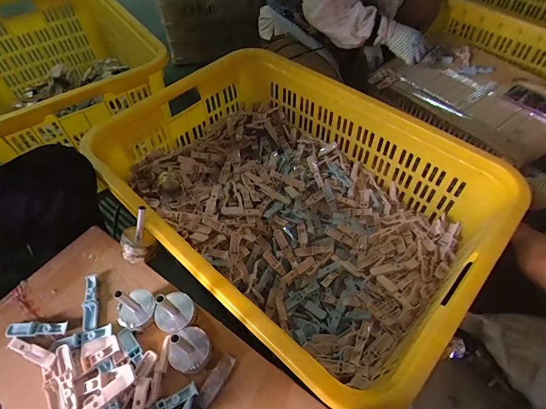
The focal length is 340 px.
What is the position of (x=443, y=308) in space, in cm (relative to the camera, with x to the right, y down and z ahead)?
(26.8, 16.4, 53.4)

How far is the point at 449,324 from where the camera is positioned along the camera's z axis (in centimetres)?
49.8

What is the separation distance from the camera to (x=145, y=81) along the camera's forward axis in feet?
3.109

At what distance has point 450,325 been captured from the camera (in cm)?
49.3

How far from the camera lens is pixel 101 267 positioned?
0.609m

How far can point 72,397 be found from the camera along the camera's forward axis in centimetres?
48.6

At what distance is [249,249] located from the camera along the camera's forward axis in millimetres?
803

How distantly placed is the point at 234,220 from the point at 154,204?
18.5cm

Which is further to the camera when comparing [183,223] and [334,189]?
[334,189]

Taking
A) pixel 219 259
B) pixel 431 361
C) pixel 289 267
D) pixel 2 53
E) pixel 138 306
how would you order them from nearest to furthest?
pixel 431 361 → pixel 138 306 → pixel 219 259 → pixel 289 267 → pixel 2 53

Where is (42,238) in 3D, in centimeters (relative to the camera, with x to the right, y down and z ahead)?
(-43.5, 6.5, 64.0)

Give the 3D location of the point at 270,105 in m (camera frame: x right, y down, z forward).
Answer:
(-0.007, -0.310, 1.061)

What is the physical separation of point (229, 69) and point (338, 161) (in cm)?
40.8

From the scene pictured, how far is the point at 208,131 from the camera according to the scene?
999 mm

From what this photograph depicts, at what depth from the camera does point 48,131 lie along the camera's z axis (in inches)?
35.04

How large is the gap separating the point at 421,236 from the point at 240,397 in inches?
23.74

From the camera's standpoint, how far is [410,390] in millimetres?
449

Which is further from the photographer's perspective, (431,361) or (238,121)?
(238,121)

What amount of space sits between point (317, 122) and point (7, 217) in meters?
0.769

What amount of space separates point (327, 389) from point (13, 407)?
43.9cm

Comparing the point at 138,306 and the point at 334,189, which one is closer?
the point at 138,306

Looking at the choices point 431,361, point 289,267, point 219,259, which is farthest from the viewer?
point 289,267

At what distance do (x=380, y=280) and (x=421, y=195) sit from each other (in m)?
0.320
